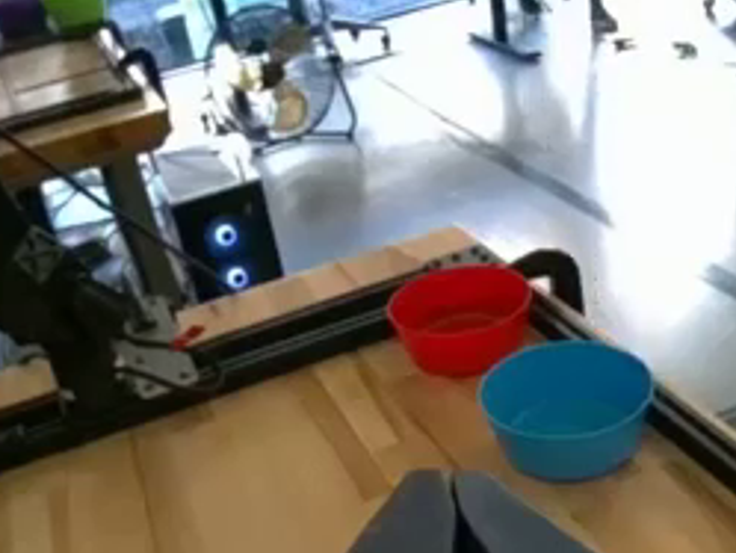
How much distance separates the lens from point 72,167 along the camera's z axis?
5.585ft

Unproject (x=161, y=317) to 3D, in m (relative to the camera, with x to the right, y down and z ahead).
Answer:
(-0.180, 0.037, 0.845)

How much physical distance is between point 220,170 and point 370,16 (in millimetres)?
2738

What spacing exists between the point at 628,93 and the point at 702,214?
1268 mm

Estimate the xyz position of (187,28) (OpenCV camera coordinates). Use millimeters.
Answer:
(-851, -1165, 4677)

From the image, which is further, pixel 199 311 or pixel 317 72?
pixel 317 72

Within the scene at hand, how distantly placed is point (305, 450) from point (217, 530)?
98mm

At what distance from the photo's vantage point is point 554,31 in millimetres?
5181

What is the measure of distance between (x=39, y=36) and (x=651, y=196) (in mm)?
1901

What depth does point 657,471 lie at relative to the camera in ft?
2.068

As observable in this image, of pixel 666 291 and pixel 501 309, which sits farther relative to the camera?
pixel 666 291

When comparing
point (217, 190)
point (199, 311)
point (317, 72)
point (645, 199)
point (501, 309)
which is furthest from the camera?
point (317, 72)

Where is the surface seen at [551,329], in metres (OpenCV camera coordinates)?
(0.153, 0.045, 0.805)

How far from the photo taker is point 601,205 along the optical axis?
3.168 metres

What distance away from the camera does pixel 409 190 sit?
3.591m

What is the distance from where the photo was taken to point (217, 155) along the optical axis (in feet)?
8.908

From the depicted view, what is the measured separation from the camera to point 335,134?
14.126ft

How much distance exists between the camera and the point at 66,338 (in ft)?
2.499

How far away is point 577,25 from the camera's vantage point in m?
5.157

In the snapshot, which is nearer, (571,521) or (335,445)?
(571,521)

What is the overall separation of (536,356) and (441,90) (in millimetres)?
4042

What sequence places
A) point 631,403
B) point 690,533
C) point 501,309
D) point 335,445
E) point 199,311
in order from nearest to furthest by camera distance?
point 690,533
point 631,403
point 335,445
point 501,309
point 199,311

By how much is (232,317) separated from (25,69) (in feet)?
4.688
